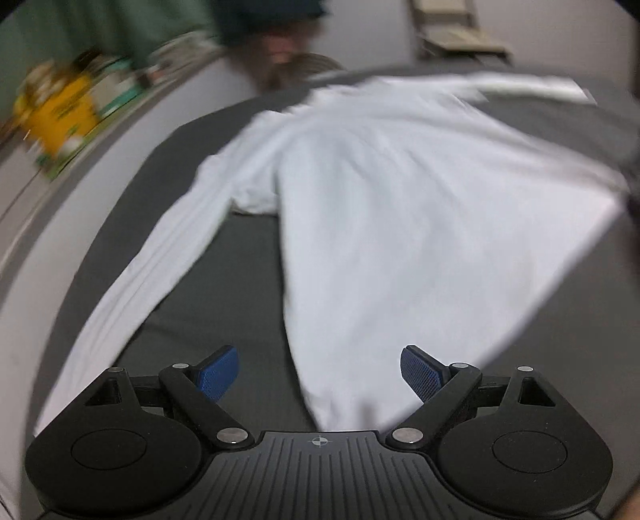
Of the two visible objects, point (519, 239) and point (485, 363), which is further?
point (519, 239)

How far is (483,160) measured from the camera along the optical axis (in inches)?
13.18

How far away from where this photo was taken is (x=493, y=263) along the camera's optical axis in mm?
244

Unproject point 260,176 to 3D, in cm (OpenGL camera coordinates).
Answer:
(-8.0, 14.3, -41.1)

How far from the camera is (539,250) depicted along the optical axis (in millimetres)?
236

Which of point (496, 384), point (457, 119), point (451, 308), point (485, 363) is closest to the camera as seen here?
point (496, 384)

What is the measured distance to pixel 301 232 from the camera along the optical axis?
32.4cm

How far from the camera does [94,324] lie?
0.300 meters

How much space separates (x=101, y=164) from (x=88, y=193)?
0.276 feet

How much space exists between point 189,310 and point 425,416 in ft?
0.928

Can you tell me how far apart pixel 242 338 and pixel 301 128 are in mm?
393

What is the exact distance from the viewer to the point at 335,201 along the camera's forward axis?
345 mm

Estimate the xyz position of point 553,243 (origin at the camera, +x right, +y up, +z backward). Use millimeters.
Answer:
(242, 33, -235)

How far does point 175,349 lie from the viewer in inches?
10.69

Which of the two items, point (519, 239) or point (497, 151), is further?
point (497, 151)

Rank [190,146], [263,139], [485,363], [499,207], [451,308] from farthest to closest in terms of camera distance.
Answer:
[190,146]
[263,139]
[499,207]
[451,308]
[485,363]

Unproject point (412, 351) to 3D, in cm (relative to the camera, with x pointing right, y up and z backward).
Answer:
(4.4, -3.5, -13.2)

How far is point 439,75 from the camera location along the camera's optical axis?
1.780 ft

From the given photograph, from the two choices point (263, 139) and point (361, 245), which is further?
point (263, 139)

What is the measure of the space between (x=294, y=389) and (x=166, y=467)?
18.7 centimetres

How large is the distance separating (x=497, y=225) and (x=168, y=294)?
37.2 centimetres

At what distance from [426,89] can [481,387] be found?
23.68 inches

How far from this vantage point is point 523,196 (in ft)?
0.928
